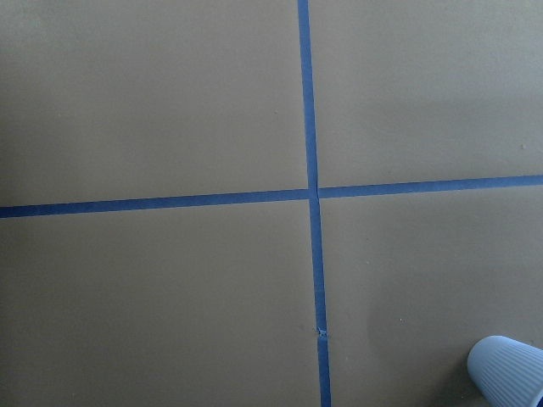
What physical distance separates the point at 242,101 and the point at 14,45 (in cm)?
21.3

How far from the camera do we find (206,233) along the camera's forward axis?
0.369 meters

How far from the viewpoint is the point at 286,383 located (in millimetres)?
375

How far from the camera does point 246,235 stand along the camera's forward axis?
371 mm

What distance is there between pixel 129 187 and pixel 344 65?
23.1 centimetres

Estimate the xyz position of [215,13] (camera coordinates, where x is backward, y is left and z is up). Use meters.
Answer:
(-0.365, 0.052, 0.179)

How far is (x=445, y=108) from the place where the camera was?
0.377 m

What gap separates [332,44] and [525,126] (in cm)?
20.4

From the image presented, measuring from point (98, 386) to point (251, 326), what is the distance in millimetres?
152

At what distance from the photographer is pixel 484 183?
1.248 ft

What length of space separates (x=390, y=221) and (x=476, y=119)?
0.128 m

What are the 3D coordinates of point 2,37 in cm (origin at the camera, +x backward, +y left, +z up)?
(-35.7, 24.5, 15.3)

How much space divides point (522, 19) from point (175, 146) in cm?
35.5

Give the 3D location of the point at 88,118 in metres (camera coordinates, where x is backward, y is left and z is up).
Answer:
(-0.362, 0.168, 0.080)

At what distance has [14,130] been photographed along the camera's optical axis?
0.359 m

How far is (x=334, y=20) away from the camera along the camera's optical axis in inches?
14.58

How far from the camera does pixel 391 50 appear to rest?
1.225 feet

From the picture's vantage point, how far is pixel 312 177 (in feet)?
1.222
